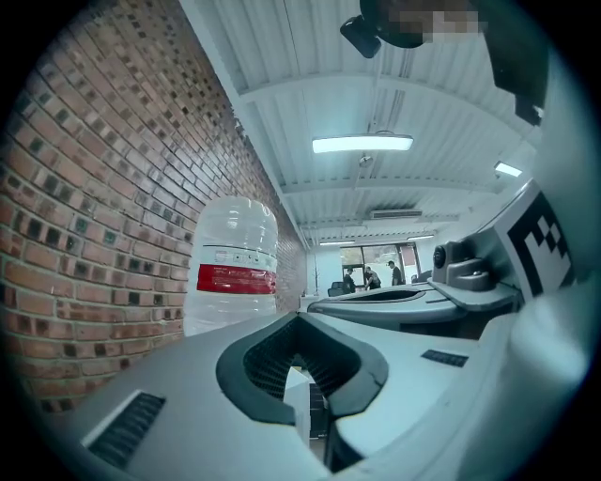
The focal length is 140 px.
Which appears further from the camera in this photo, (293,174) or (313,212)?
(313,212)

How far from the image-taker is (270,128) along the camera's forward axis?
1.48m

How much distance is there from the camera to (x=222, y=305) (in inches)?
9.41

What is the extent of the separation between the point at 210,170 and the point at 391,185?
2712 mm

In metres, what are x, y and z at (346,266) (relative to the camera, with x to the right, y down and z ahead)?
(1.404, 0.868, 4.151)

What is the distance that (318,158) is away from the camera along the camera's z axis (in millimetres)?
1960

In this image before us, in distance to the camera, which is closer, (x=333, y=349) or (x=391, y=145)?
(x=333, y=349)

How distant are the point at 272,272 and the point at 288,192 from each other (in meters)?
2.34

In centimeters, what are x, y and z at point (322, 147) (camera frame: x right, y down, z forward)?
(23.2, -96.2, 136.0)

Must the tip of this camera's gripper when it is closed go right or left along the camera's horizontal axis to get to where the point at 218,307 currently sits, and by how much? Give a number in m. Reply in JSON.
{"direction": "left", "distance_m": 0.168}

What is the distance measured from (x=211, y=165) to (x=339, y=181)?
7.025 feet

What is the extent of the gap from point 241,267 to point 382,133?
1758 millimetres

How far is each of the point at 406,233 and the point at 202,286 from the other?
209.16 inches

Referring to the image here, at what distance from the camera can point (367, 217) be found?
3336 millimetres

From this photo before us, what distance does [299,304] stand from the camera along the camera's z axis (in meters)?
3.13

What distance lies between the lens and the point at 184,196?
552 mm

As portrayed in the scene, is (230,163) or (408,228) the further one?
(408,228)

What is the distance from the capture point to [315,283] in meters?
3.98

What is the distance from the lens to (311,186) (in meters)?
2.45

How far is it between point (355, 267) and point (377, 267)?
2.270 ft

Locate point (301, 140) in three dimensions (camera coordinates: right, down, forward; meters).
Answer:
(0.015, -1.294, 1.667)

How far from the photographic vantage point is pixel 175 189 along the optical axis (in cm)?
49.7

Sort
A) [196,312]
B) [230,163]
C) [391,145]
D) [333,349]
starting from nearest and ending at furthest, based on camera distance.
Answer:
[333,349] < [196,312] < [230,163] < [391,145]

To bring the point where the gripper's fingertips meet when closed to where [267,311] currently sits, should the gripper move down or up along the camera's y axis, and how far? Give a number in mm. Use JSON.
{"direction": "down", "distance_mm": 117}

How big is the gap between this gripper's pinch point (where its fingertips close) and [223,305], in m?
0.22

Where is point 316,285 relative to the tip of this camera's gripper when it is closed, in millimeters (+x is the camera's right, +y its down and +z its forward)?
(457, 1315, 3852)

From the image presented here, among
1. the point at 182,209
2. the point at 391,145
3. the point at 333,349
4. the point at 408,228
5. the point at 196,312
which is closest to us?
the point at 333,349
